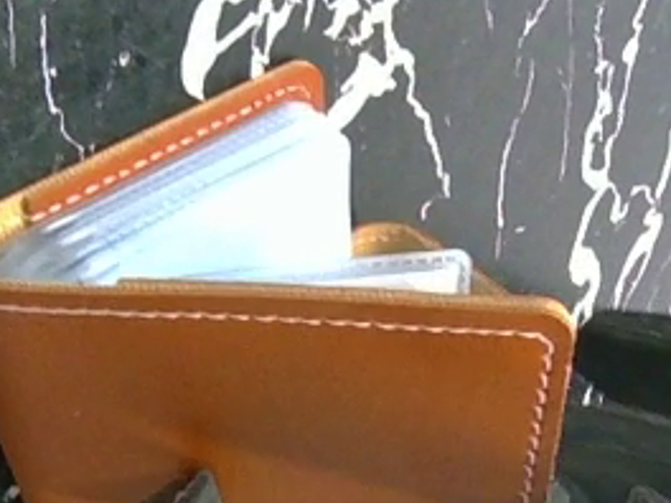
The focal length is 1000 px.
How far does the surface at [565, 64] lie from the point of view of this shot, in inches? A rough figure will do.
10 in
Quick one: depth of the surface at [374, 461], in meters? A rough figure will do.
0.14 m
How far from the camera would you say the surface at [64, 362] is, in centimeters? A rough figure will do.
13 cm
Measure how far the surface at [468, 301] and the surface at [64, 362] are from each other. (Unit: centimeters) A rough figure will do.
5 cm
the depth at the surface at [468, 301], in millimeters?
124 mm
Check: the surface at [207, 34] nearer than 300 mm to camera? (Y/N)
Y
